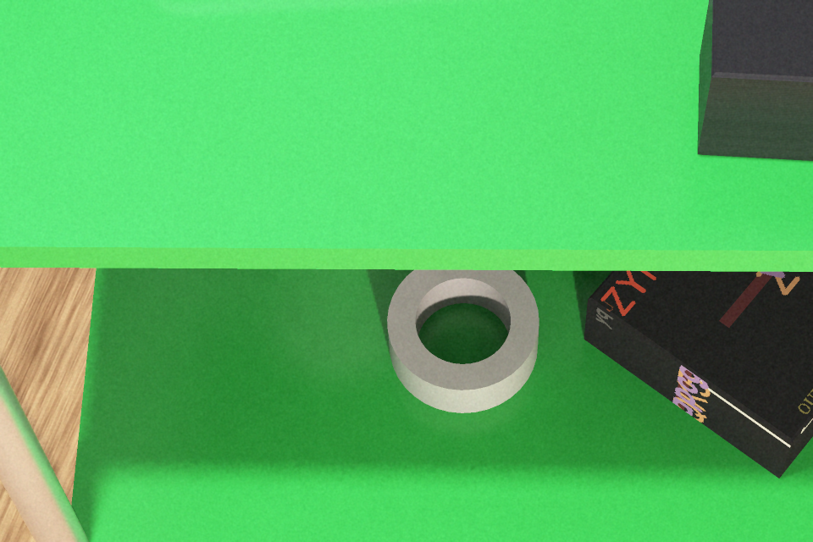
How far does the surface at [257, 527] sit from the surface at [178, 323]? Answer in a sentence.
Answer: It's about 3.2 inches.
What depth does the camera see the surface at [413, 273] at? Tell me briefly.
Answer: About 27.3 inches from the camera.
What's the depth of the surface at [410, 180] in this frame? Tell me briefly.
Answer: 19.2 inches from the camera.
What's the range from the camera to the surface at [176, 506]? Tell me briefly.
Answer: Estimated at 26.7 inches.
